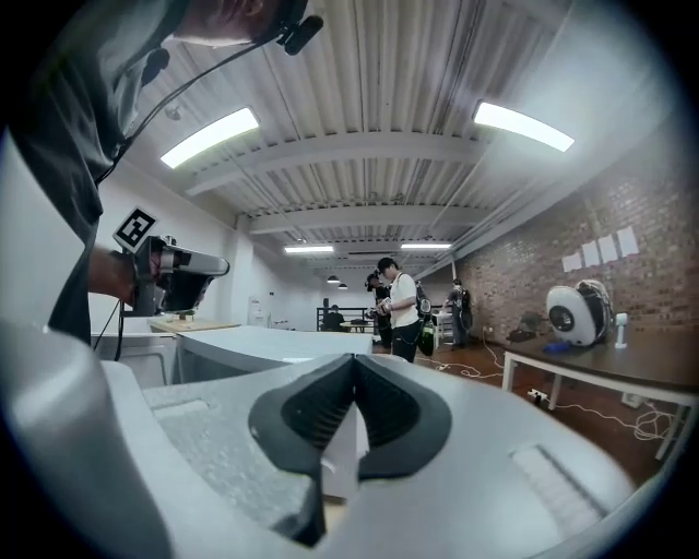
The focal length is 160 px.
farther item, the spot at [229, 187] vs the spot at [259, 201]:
spot at [259, 201]
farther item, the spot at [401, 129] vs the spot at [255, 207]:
spot at [255, 207]
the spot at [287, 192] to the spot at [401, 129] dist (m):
1.98
